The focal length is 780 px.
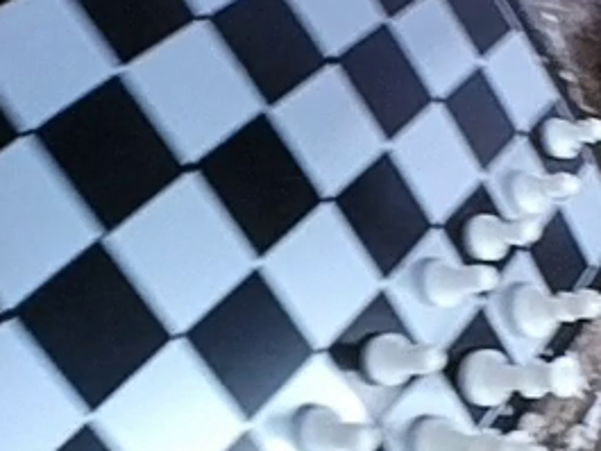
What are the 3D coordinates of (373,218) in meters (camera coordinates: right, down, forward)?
(0.022, -0.002, 0.240)

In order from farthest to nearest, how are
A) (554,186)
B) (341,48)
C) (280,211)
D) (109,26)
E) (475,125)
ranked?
(554,186)
(475,125)
(341,48)
(280,211)
(109,26)

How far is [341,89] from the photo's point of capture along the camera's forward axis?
9.49 inches

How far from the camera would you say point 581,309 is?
261 millimetres

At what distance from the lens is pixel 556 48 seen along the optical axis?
1.117 ft

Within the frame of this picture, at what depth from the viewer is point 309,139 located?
23.1 centimetres

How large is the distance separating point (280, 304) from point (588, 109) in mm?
206

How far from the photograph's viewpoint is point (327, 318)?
0.224 meters

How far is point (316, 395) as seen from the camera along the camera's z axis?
218 millimetres

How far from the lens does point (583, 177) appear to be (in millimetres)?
308

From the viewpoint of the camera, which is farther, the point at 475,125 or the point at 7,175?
the point at 475,125

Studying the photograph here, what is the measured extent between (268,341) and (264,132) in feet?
0.194

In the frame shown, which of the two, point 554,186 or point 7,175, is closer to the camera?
point 7,175

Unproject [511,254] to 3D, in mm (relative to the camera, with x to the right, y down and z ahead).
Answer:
(76, 10, 275)

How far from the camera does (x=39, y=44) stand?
189 millimetres

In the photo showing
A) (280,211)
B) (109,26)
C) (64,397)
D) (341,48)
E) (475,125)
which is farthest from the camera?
(475,125)

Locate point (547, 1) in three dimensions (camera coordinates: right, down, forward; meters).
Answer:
(0.115, -0.106, 0.343)

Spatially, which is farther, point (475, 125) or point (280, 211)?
point (475, 125)

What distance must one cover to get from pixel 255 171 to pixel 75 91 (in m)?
0.055

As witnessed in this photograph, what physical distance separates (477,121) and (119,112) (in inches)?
5.30

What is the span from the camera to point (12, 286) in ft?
0.577

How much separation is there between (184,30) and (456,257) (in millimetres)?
116

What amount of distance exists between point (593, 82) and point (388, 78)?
0.491 feet
